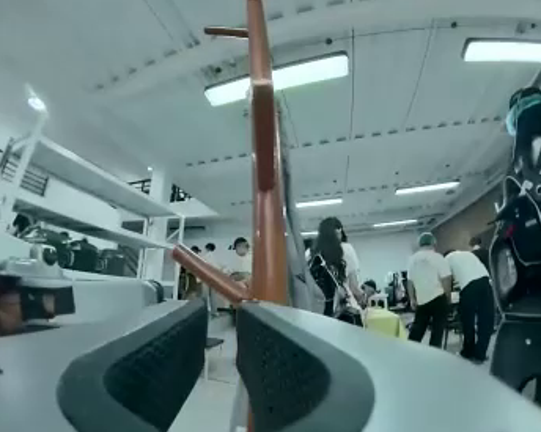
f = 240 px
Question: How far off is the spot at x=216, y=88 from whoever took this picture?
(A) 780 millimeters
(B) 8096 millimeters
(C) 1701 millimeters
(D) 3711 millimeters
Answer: C

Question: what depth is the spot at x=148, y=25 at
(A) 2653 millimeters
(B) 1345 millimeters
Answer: B

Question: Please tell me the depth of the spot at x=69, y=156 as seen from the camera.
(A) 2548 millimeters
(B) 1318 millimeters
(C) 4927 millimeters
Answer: B

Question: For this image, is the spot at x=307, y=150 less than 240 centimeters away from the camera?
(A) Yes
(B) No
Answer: B

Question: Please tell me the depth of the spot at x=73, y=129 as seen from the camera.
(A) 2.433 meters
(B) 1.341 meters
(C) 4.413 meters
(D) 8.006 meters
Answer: A

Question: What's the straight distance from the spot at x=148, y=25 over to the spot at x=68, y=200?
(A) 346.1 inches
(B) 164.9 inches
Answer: B

